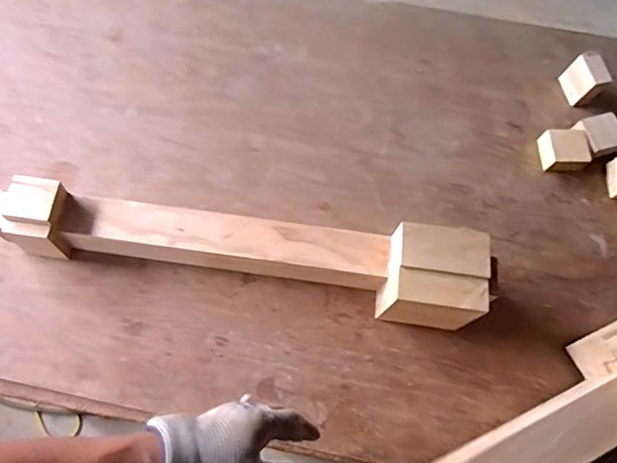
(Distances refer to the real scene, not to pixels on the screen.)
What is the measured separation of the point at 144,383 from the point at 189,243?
211mm

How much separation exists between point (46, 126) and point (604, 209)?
0.946m

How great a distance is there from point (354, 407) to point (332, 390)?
0.038 m

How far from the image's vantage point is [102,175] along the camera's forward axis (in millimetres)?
756

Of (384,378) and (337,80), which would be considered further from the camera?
(337,80)

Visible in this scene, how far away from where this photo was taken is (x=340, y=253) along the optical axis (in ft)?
2.272

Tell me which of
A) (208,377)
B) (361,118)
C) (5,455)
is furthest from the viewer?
(361,118)

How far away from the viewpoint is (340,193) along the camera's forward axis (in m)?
0.791

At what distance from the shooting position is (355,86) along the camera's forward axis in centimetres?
87.2

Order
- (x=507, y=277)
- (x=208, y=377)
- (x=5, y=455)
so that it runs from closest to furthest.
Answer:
(x=5, y=455)
(x=208, y=377)
(x=507, y=277)

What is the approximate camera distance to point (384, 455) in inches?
24.89

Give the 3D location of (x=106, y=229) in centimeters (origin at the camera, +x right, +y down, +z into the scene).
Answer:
(-29.5, -0.3, 65.3)

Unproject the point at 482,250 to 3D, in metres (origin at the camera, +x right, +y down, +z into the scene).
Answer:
(0.225, 0.028, 0.654)

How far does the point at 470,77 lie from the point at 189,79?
0.498 meters

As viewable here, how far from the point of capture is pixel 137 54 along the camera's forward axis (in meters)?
0.869

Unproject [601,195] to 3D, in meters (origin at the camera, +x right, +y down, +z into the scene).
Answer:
(0.467, -0.052, 0.837)

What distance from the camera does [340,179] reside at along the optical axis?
802 millimetres

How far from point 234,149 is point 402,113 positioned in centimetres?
29.5

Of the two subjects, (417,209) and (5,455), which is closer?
(5,455)

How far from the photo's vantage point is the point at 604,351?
2.186ft

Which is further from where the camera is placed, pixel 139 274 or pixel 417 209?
pixel 417 209

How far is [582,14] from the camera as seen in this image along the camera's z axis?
2.062 meters

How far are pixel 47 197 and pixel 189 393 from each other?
341 mm
